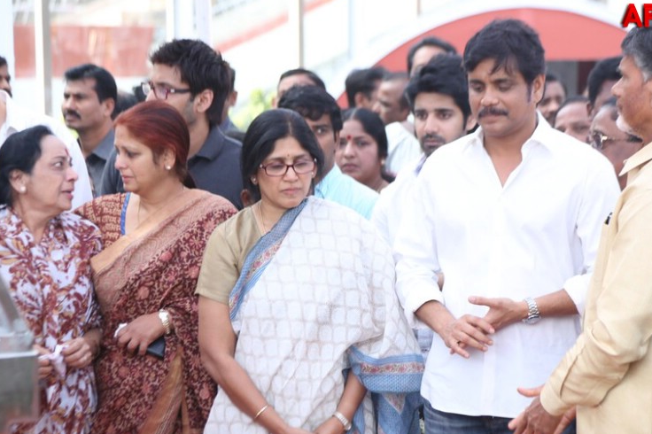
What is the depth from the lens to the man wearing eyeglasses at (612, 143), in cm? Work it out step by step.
Edges: (612, 98), (622, 188)
Physical size parallel to the image plane ≈ 37.9 cm
Size in pixels = sqrt((622 - 612)^2 + (188 - 98)^2) = 91 px
Focal length ≈ 1070 px
Distance = focal length * physical size / size in pixels = 1070 * 37.9 / 91 = 445.6 cm
